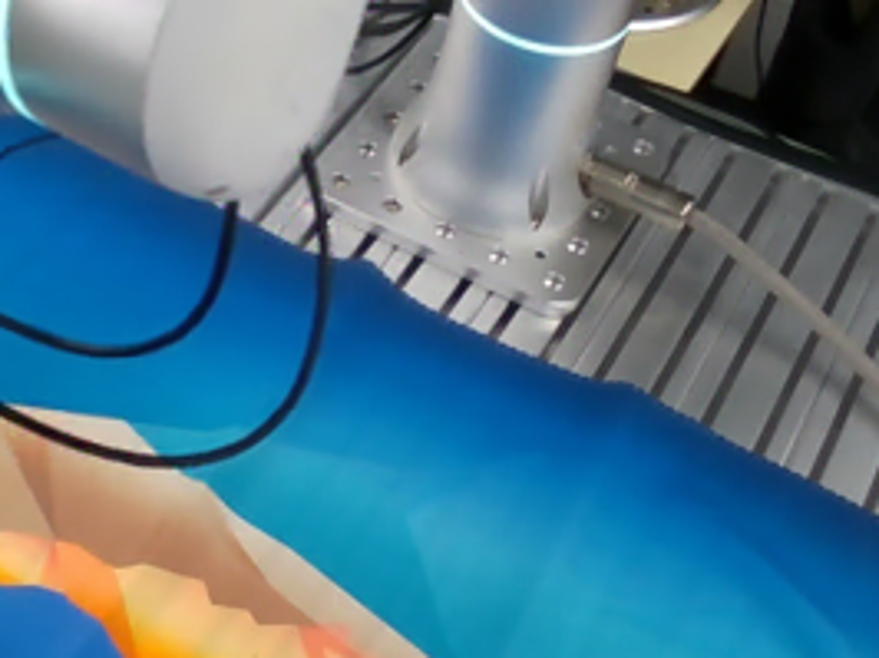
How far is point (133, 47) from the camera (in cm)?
45.1
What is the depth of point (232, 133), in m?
0.46
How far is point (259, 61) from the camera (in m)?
0.45
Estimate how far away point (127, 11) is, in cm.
44.9
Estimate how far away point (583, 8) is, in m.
0.99
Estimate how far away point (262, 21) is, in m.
0.45
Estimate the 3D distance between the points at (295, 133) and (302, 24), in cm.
4.1
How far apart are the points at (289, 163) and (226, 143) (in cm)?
4.4
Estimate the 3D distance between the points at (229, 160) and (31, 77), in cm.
7.0
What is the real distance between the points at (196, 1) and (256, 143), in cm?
5.0
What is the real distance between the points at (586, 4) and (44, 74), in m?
0.61
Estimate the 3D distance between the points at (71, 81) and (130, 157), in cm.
3.1
